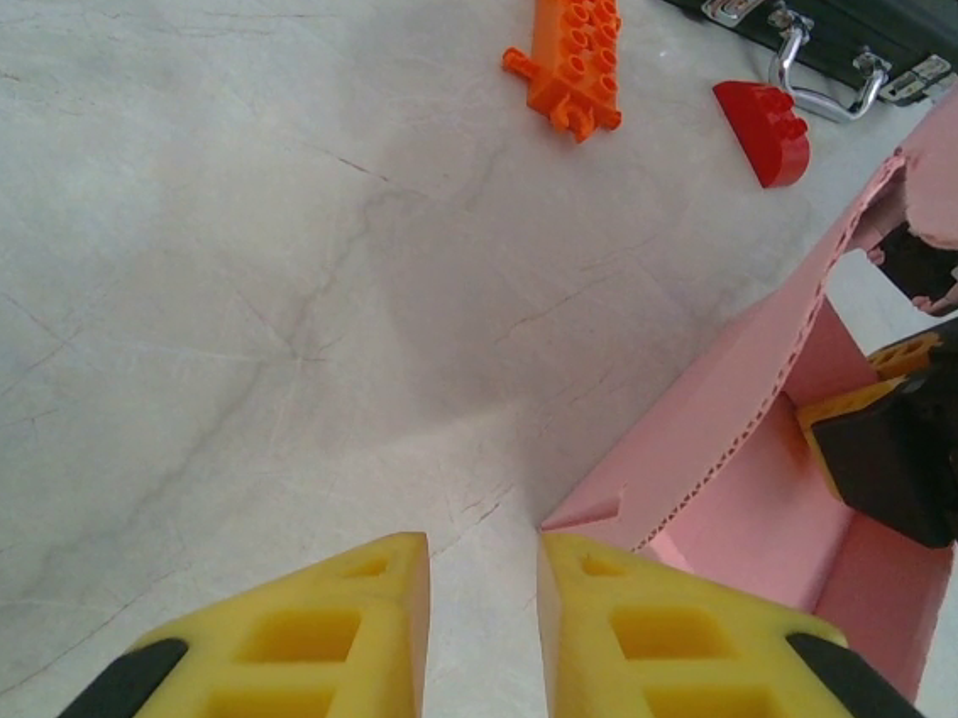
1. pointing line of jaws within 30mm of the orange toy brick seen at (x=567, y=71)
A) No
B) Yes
A
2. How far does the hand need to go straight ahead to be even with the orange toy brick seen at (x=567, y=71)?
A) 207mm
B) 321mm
A
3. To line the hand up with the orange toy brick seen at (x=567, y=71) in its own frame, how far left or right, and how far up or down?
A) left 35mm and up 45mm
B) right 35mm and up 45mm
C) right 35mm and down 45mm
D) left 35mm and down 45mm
B
